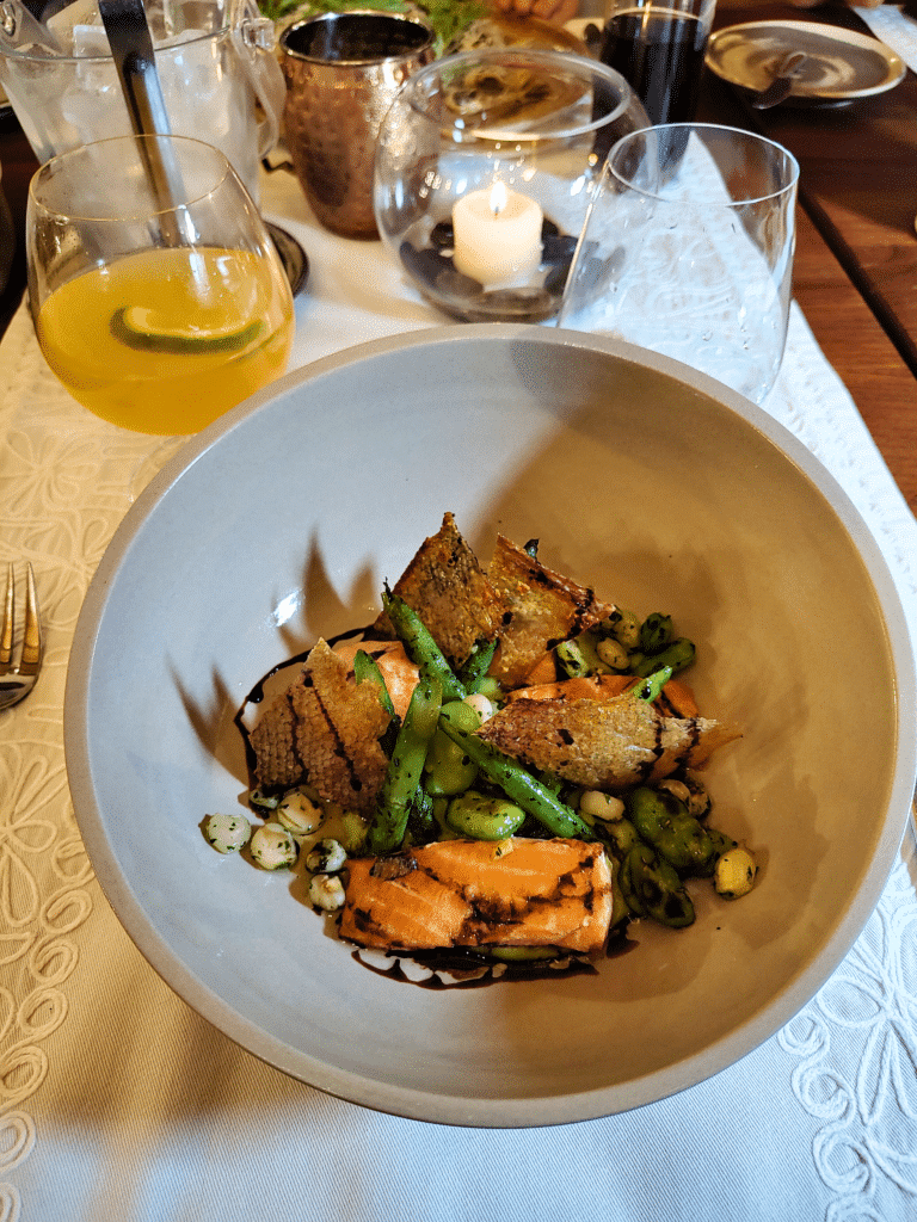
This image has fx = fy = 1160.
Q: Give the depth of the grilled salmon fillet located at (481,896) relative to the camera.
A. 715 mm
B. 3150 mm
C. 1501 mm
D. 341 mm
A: D
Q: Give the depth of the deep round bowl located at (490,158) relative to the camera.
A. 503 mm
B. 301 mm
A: A
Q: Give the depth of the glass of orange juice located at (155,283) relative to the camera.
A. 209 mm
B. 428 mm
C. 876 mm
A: B
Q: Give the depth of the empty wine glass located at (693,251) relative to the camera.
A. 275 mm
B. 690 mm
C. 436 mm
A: C
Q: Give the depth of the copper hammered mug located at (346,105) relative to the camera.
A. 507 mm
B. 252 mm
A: A
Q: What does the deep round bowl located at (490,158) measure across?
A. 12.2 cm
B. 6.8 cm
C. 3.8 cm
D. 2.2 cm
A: A
